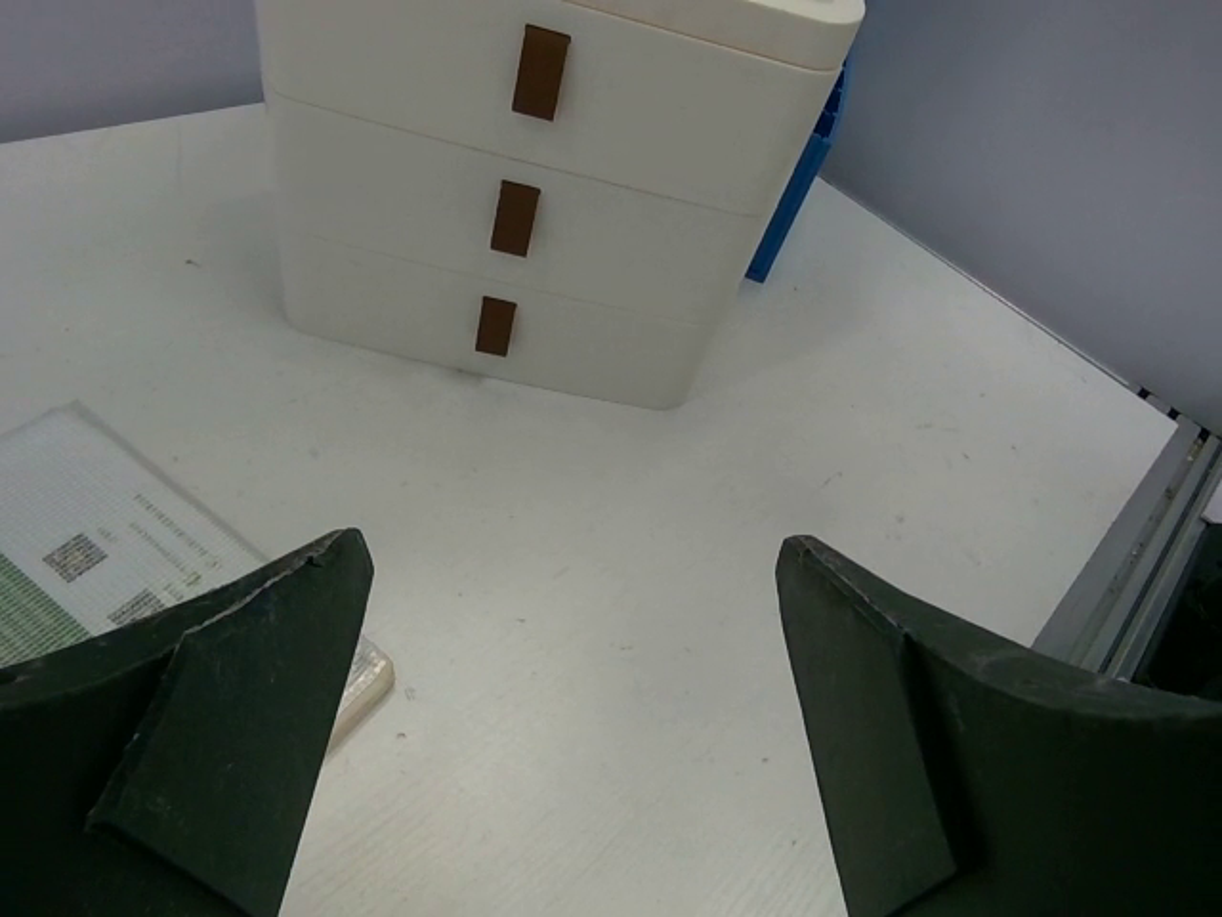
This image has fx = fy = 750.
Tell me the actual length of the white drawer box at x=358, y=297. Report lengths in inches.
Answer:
10.1
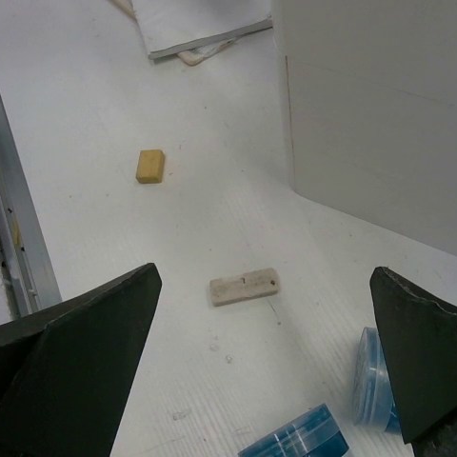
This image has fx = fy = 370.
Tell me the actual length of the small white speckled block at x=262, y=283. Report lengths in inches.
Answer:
2.3
